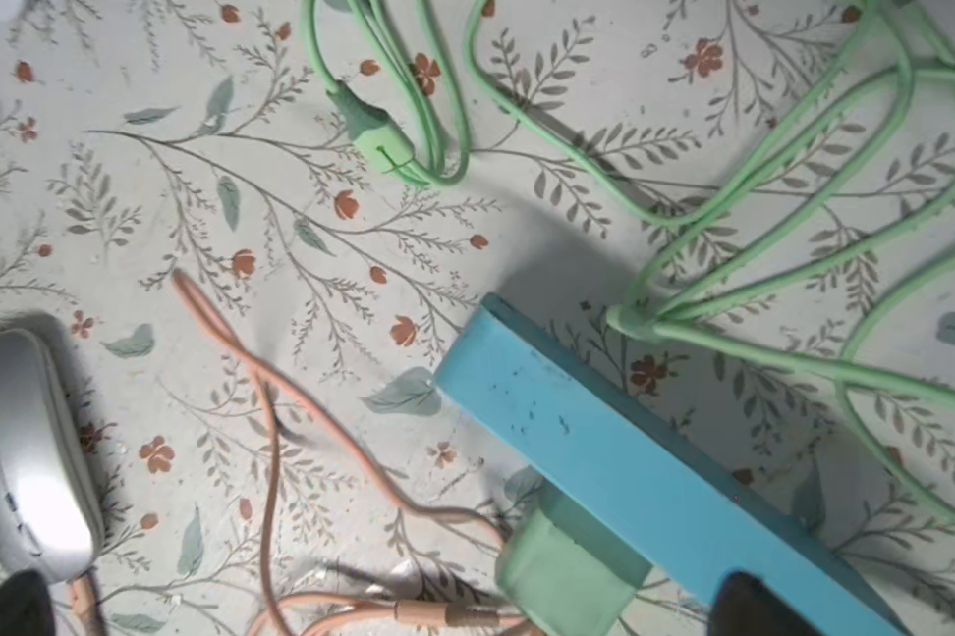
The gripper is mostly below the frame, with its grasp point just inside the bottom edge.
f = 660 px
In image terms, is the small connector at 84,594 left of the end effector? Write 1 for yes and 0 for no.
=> 1
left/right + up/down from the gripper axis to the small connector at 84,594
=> It's 14.3 cm left and 18.8 cm down in the gripper's frame.
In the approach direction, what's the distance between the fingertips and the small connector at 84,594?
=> Looks like 14.2 cm.
